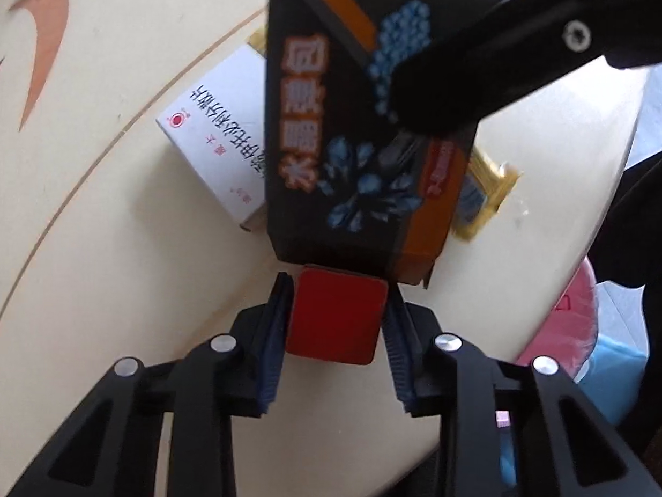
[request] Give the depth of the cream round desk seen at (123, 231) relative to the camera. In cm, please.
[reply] about 13.0 cm
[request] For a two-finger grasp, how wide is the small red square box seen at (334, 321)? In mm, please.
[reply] about 28 mm
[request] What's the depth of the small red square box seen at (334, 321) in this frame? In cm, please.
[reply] about 9.7 cm
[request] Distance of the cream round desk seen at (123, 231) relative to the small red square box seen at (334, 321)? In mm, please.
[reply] about 107 mm
